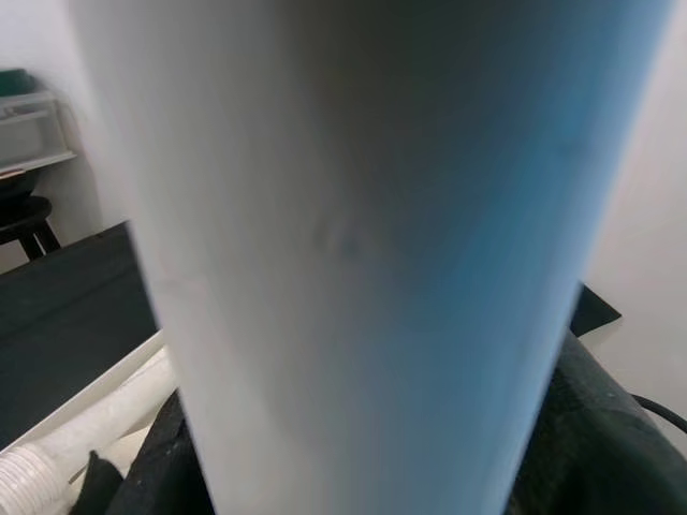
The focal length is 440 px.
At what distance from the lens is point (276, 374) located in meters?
0.063

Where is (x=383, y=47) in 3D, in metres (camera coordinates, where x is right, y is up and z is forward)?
(0.004, 0.023, 0.046)

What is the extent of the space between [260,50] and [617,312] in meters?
0.781

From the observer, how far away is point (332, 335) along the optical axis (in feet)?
0.194

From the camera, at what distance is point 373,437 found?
6.4 cm

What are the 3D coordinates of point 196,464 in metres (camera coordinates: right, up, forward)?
(-0.025, -0.033, 0.071)

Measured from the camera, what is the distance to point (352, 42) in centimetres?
4.6

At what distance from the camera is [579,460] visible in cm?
6.2

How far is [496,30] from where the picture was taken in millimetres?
45

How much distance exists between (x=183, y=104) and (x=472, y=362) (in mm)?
51

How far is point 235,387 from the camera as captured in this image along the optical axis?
0.215ft

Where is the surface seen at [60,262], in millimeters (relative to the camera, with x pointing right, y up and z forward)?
(-547, 0, 824)

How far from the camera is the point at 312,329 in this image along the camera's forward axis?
2.33 inches

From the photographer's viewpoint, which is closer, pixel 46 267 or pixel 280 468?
pixel 280 468

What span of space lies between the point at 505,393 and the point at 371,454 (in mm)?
22

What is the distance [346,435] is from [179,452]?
2.7cm

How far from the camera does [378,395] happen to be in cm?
6.2

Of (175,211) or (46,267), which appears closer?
(175,211)

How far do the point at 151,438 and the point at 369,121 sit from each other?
0.202 feet

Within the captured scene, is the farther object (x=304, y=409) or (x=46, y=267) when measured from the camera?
(x=46, y=267)
